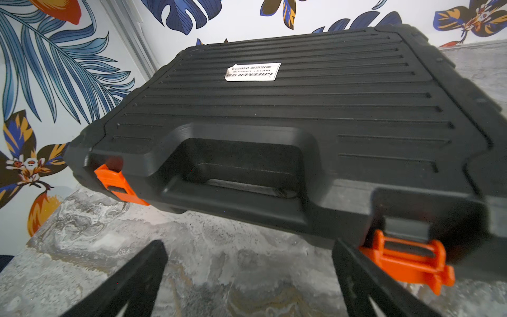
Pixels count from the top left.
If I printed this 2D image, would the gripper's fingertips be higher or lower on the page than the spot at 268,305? higher
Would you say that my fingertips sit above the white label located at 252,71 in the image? no
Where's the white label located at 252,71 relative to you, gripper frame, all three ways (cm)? right by 0 cm, up by 7 cm, forward by 16 cm
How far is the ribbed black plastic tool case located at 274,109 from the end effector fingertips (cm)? 10 cm
